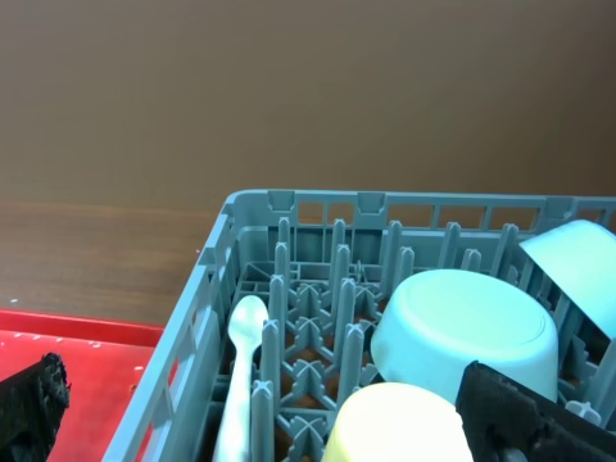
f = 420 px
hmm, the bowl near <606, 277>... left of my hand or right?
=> right
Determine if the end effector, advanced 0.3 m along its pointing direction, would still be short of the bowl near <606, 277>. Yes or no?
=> no
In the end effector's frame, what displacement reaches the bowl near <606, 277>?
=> 0.227 m right / 0.071 m down / 0.165 m forward
